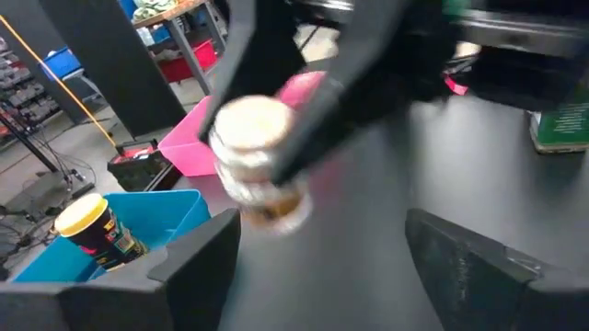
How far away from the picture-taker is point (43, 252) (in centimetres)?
34.7

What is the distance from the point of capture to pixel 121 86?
2744mm

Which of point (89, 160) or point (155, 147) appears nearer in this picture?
point (155, 147)

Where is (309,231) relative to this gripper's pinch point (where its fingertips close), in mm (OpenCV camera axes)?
(4, 51, 223)

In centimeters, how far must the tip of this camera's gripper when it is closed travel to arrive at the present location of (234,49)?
8.4

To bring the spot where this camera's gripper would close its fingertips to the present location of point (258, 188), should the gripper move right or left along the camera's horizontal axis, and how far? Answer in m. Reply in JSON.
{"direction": "left", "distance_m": 0.025}

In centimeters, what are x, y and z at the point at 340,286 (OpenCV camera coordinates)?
(3.9, 10.7, 26.9)

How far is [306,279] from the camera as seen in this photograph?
0.937 feet

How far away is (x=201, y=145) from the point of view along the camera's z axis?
44.4cm

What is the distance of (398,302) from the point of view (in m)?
0.242

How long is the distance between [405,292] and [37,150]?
3.669 meters

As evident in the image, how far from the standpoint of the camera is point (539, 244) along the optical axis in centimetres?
24.2

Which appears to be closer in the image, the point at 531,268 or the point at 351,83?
the point at 531,268

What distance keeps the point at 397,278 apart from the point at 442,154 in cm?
17.6

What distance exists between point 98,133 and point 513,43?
4.601 meters

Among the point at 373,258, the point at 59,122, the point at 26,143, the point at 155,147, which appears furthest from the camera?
the point at 59,122

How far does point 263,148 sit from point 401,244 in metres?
0.223

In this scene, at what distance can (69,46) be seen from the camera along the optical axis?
2.654 metres

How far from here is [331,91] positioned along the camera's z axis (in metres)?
0.100

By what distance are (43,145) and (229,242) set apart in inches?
153.78

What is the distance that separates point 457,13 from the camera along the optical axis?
0.091m

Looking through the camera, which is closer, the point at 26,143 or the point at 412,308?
the point at 412,308

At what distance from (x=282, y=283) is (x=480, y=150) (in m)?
0.270

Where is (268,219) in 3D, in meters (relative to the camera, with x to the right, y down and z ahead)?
(-0.012, 0.020, 0.119)

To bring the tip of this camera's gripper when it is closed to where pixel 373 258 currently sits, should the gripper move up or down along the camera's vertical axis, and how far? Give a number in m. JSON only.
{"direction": "down", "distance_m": 0.066}

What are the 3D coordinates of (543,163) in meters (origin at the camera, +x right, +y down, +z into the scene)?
(0.252, -0.005, 0.302)

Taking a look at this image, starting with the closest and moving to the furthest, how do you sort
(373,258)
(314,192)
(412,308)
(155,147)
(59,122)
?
(412,308) → (373,258) → (314,192) → (155,147) → (59,122)
